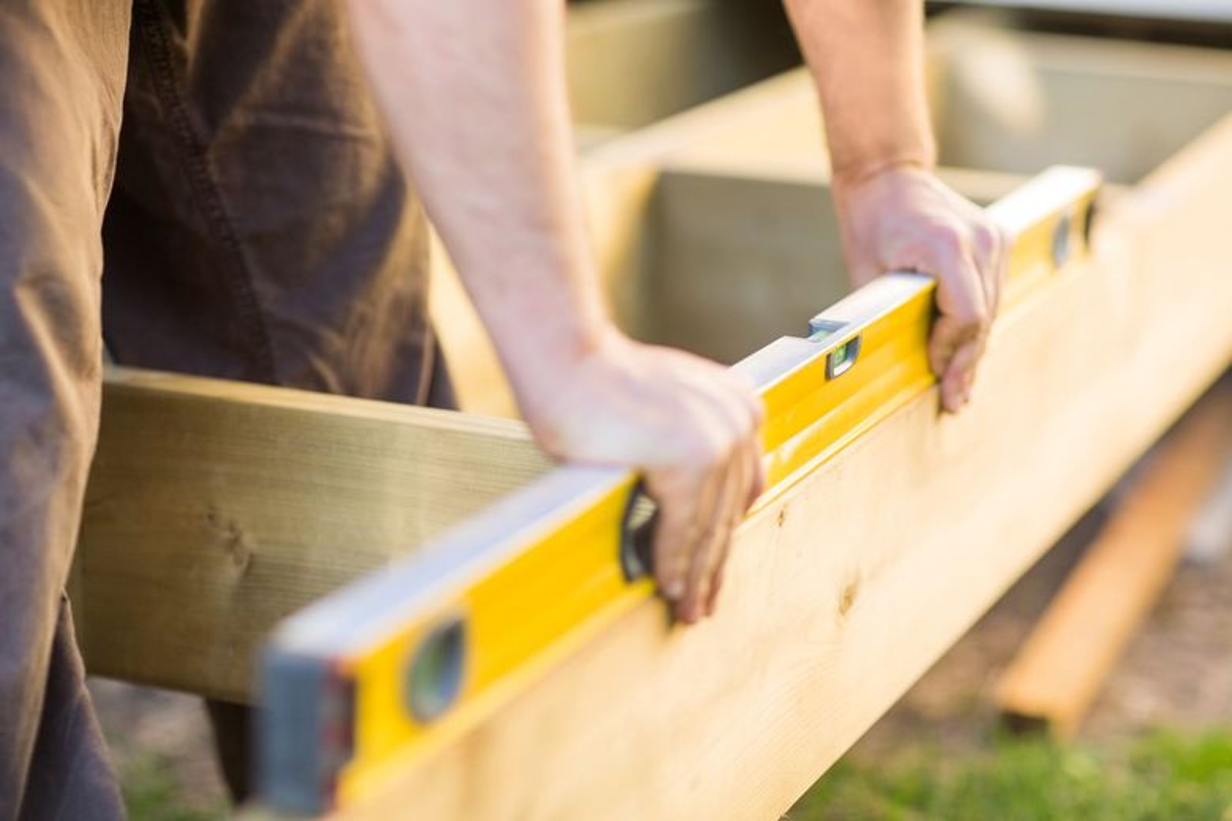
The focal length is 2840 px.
The distance from the camera to the yellow spirit level comes out to 1.68m.
